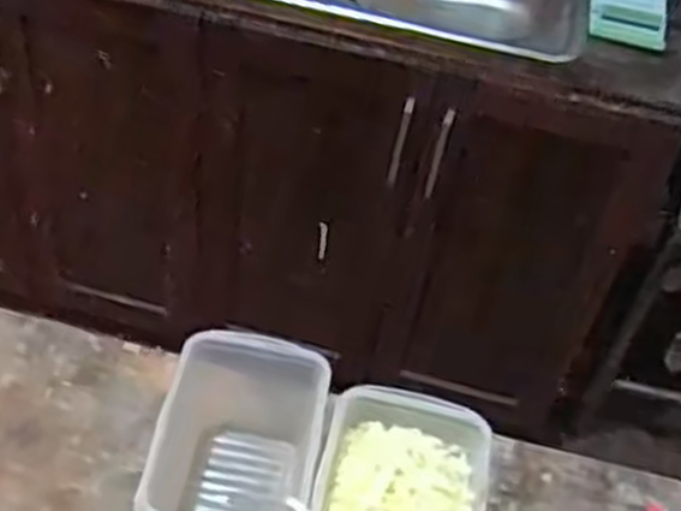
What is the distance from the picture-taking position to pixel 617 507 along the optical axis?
2.357 feet

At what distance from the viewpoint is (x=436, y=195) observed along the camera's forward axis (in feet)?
4.597

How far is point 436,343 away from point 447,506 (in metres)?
0.936

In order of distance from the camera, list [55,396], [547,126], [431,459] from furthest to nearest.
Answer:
[547,126] > [55,396] > [431,459]

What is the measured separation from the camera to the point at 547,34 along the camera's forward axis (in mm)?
1354

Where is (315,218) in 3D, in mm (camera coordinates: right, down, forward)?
(-41, -58, 1506)

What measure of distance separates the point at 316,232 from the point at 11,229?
57.5cm

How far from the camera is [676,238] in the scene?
138.4cm

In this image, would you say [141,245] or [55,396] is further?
[141,245]

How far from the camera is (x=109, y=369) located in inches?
29.52

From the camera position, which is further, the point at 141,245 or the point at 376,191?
the point at 141,245

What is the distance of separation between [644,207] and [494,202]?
205 millimetres

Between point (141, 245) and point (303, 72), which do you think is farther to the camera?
point (141, 245)

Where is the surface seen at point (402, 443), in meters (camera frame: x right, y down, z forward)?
(0.041, 0.126, 0.639)

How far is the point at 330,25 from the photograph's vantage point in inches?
54.49

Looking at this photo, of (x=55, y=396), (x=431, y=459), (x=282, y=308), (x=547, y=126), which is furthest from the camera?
(x=282, y=308)

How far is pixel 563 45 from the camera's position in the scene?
4.344 ft

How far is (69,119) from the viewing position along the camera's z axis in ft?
5.155

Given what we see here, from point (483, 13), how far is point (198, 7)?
0.519 meters

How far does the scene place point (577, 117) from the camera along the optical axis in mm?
1307

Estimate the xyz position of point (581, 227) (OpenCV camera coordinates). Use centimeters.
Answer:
(34.3, -3.9, 138.5)

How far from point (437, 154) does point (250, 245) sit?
1.216ft

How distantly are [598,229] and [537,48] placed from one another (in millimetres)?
268
